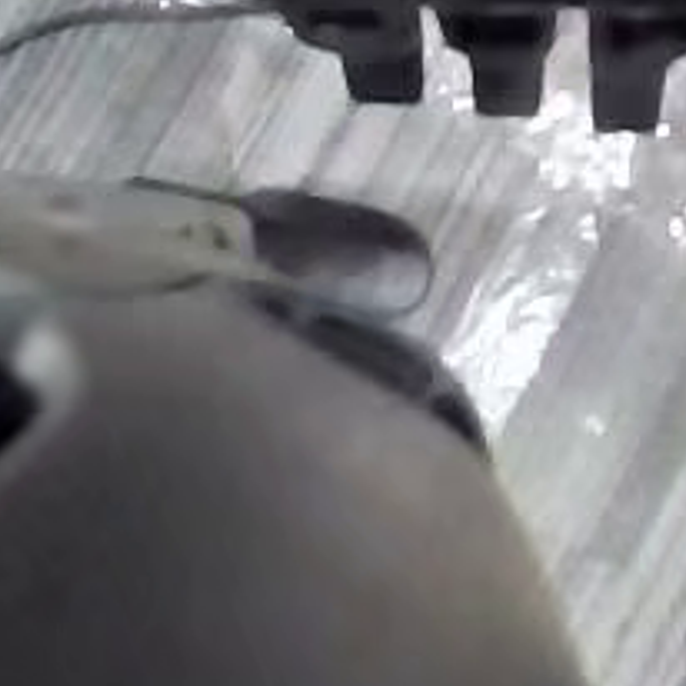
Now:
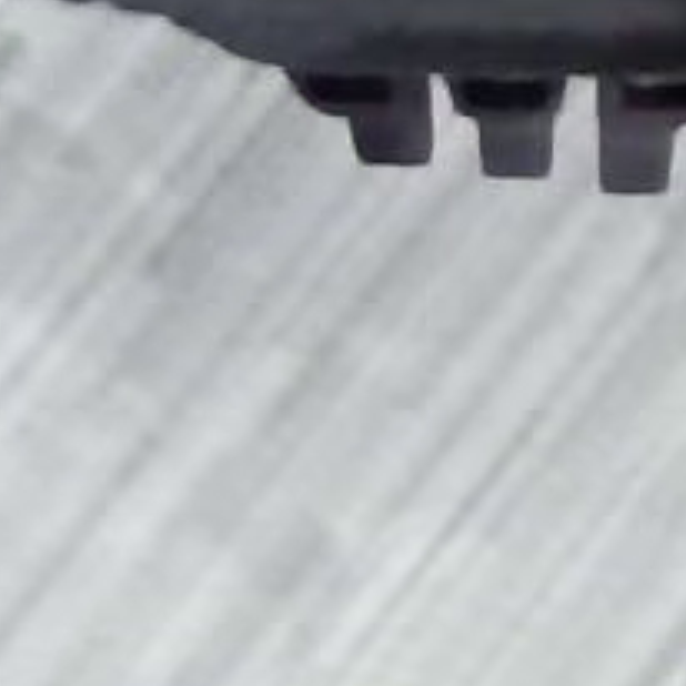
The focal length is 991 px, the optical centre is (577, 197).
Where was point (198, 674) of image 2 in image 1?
out of view
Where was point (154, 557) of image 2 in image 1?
out of view
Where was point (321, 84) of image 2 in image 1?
on the gripper
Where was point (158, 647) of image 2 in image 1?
out of view
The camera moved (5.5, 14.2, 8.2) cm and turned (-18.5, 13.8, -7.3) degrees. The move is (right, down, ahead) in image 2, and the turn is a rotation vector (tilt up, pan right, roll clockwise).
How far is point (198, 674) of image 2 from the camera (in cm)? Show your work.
Match in image 1: out of view, so can't triangulate
Depth by eye ≈ 77.5 cm
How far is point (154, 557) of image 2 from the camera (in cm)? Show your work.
Match in image 1: out of view, so can't triangulate
Depth by eye ≈ 71.3 cm
